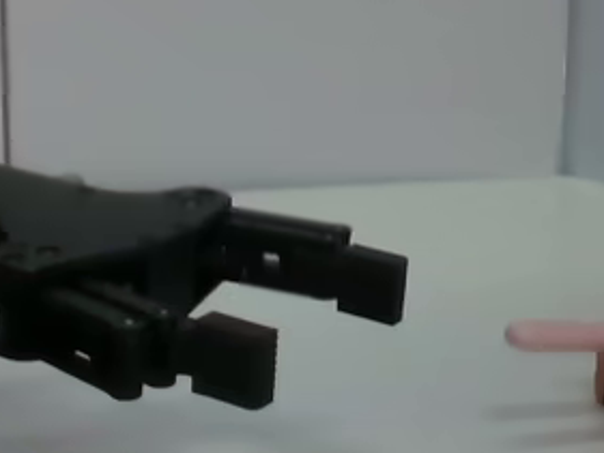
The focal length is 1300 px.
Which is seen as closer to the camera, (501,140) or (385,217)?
(385,217)

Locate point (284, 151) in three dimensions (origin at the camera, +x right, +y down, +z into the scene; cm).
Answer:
(-1.2, -5.2, 90.3)

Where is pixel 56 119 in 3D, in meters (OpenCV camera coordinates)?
(-0.158, -0.069, 0.846)

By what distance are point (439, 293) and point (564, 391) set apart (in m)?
0.152

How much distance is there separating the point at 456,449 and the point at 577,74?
0.566 meters

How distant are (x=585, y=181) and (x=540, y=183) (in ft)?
0.116

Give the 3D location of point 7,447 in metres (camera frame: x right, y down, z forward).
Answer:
(-0.096, 0.072, 0.434)

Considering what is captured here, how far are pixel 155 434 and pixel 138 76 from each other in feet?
1.465

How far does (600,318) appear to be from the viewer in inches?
23.83

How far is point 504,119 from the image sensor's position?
95.4cm

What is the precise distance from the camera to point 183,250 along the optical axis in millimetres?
373

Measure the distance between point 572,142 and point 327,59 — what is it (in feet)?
0.675

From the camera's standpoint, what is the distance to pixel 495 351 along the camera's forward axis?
548 millimetres

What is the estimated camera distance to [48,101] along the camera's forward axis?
0.842m

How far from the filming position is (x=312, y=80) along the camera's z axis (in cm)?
89.7

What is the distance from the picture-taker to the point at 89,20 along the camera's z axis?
2.749 feet

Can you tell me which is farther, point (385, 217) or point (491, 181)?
point (491, 181)

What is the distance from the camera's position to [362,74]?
908mm

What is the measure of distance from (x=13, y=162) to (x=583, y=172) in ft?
1.353

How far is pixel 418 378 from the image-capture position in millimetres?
511
